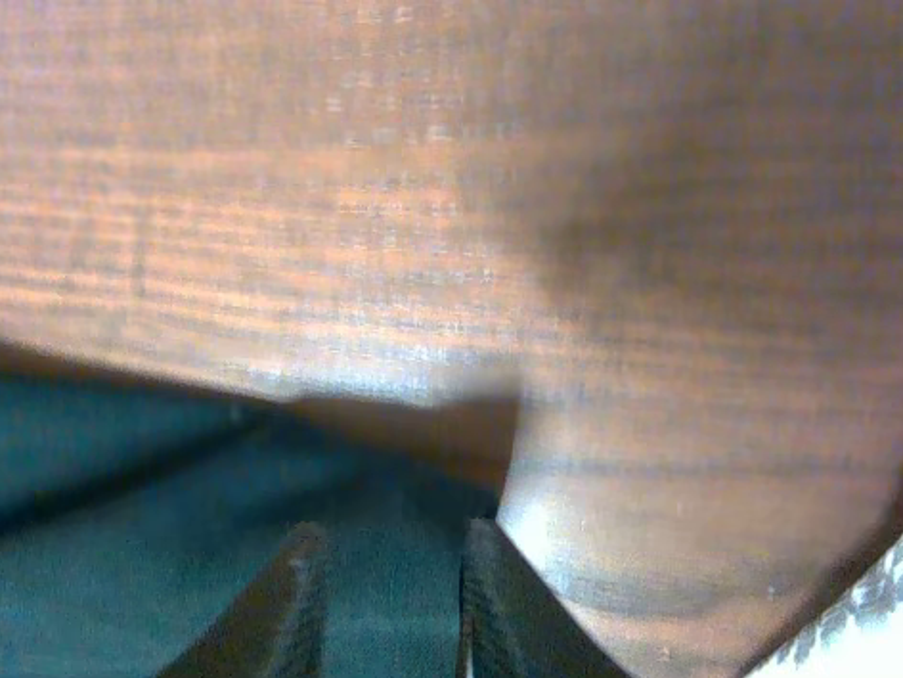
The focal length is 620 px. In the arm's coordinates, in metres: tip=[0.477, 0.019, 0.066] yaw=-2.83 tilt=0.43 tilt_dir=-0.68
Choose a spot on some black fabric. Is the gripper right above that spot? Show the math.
Black fabric: pixel (39, 523)
Where the gripper would land: (464, 451)
Error right in the image ~ -0.141 m
Error up in the image ~ -0.032 m
Image right, in the arm's axes = (cos(yaw), sin(yaw)) = (cos(-2.83), sin(-2.83)) = (-0.952, -0.307)
Image up, in the arm's axes = (-sin(yaw), cos(yaw)) = (0.307, -0.952)
Move = error right * image right + error up * image up = -0.141 * (-0.952, -0.307) + (-0.032) * (0.307, -0.952) = (0.124, 0.074) m
Target = tip + move = (0.477, 0.019) + (0.124, 0.074) = (0.601, 0.093) m
Length of the move = sqrt(0.124**2 + 0.074**2) = 0.144 m
Lined up (within 0.02 m)? 0.144 >= 0.02, so no
